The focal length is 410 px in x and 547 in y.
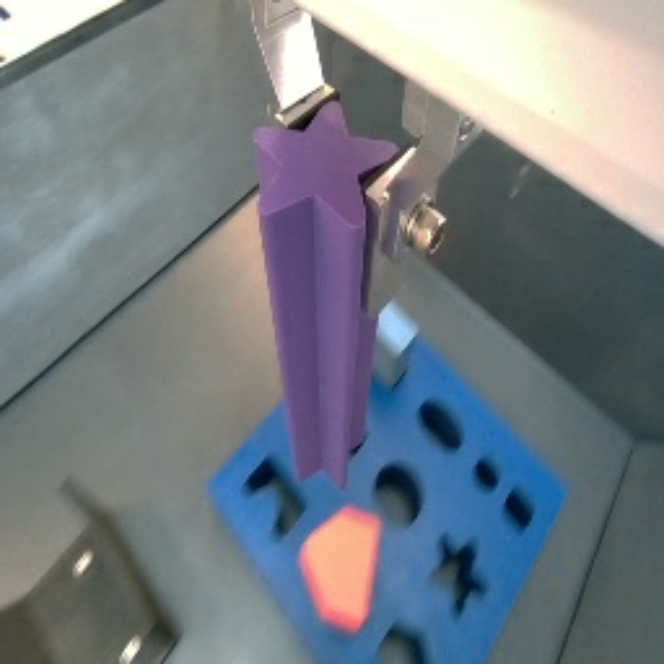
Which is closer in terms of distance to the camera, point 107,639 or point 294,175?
point 294,175

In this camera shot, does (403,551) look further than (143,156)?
No

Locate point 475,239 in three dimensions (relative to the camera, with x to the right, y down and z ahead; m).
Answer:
(0.174, -0.079, 0.463)

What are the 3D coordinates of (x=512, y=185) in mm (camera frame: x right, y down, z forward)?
(192, -113, 412)

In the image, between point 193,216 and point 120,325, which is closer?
point 120,325

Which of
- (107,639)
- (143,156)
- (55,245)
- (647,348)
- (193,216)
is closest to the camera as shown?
(107,639)

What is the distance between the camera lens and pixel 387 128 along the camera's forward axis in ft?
1.56

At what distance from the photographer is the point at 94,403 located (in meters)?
0.43

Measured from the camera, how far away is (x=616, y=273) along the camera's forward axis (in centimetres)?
37.7

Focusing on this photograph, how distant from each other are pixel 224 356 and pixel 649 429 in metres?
0.45

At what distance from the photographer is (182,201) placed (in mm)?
518

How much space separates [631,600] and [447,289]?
11.37 inches

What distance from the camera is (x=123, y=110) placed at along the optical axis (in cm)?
47.9

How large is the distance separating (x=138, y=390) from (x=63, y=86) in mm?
269

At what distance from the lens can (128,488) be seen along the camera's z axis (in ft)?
1.31

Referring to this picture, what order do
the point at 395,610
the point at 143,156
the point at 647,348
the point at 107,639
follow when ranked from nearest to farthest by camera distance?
the point at 395,610
the point at 107,639
the point at 647,348
the point at 143,156

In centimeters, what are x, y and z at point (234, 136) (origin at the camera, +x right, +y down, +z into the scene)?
(-12.3, -20.2, 55.4)

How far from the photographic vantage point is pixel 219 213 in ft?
1.79

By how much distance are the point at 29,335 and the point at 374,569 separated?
0.40 m

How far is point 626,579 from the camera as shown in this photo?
34.8cm

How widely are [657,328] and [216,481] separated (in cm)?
41.5

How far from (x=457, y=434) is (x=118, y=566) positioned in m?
0.31

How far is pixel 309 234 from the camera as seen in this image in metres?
0.12
